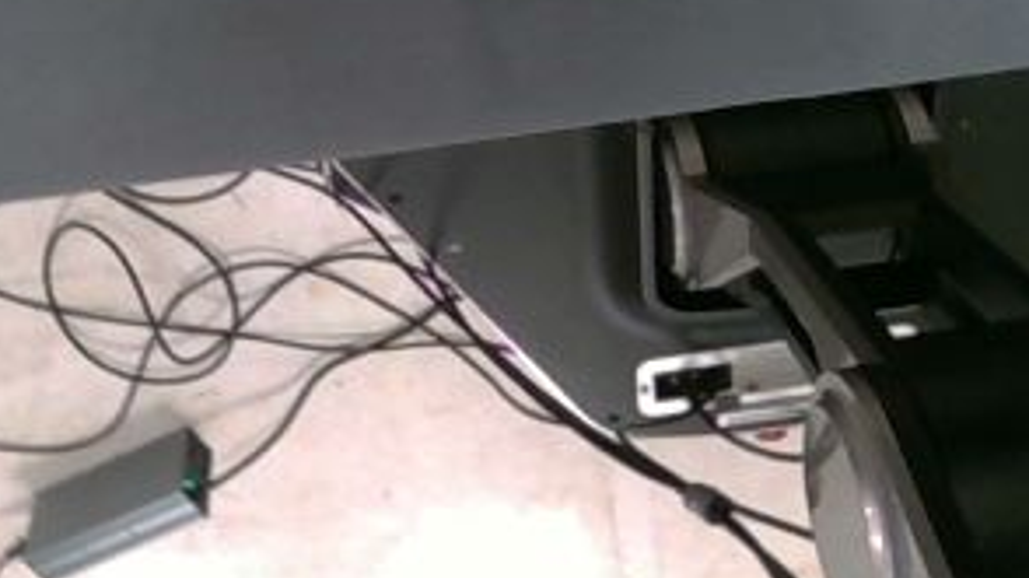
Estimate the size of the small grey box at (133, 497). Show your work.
True size ≈ 21.7 cm
Edges: (22, 548), (213, 461)
Size in the image = √((213 - 22)² + (548 - 461)²) = 210 px
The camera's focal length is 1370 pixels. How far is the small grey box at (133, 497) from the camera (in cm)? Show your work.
Distance from the camera = focal length · true size / size in the image = 1370 · 21.7 / 210 = 141.6 cm
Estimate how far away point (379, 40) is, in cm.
23.2
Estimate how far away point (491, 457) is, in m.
1.411
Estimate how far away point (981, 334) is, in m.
0.565
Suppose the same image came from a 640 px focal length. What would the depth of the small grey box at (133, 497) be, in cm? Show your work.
Distance from the camera = focal length · true size / size in the image = 640 · 21.7 / 210 = 66.1 cm
